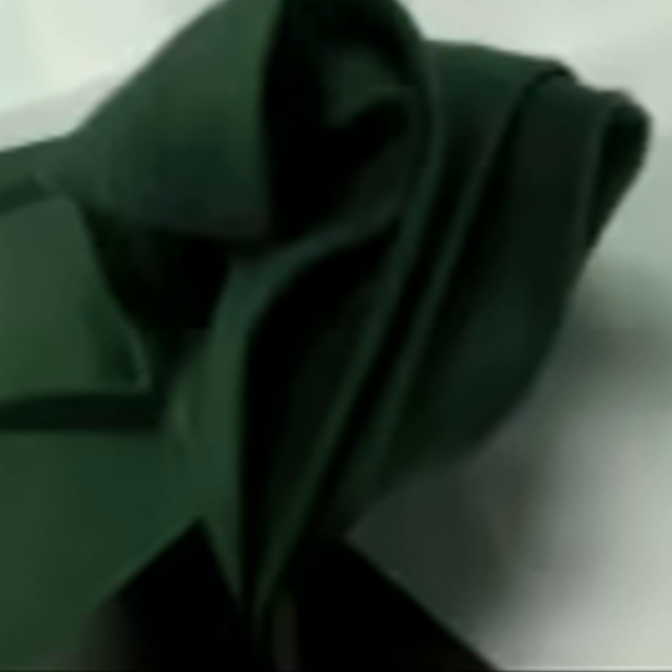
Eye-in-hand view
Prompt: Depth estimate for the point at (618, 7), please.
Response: Around 166 mm

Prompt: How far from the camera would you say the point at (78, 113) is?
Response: Around 239 mm

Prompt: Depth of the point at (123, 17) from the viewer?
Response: Around 223 mm

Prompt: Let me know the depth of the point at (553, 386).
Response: Around 191 mm

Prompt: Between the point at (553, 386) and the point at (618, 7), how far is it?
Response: Around 60 mm

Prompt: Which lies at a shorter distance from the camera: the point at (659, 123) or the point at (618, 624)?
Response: The point at (659, 123)

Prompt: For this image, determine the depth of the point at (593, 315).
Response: Around 184 mm

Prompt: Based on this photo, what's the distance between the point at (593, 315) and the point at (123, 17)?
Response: Around 108 mm

